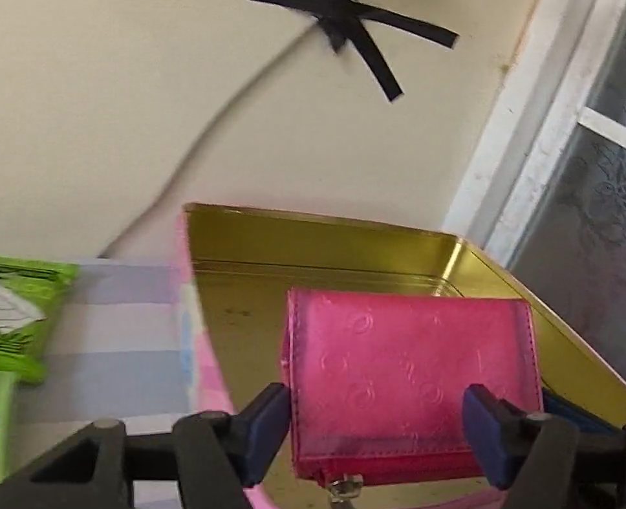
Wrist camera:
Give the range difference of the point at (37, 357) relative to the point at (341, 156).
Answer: -8.9 inches
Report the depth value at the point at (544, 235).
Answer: 21.8 inches
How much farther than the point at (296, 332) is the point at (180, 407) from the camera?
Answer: 5.3 inches
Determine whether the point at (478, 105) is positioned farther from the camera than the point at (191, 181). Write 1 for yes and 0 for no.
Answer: 1
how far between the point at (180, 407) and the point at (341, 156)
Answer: 11.9 inches
